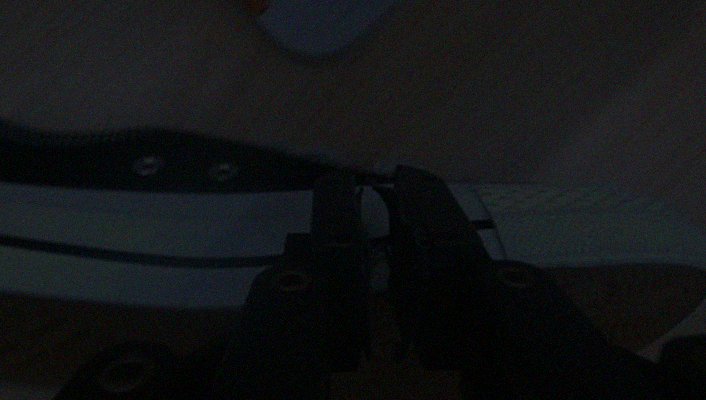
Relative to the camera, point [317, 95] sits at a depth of 7.5 inches.
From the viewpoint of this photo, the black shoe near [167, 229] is 4.8 inches away.
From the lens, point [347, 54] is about 7.5 inches away.
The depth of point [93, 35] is 7.3 inches.
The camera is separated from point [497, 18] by 7.8 inches.
